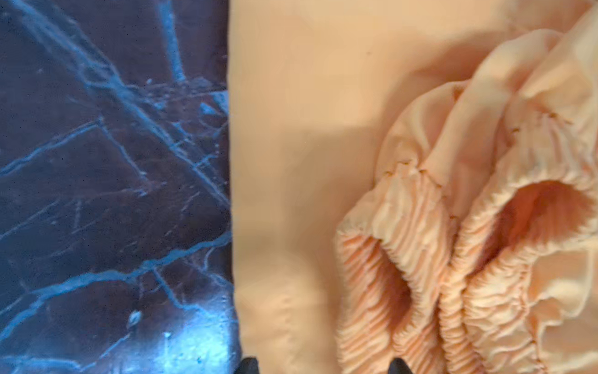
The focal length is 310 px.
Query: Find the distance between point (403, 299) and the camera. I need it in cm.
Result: 11.5 centimetres.
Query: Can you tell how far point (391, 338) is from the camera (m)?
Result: 0.115 metres.
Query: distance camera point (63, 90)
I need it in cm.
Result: 10.0 centimetres.
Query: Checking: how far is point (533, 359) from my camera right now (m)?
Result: 0.116 metres.
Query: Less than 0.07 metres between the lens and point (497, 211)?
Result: No.
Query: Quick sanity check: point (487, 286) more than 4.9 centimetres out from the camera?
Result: Yes.
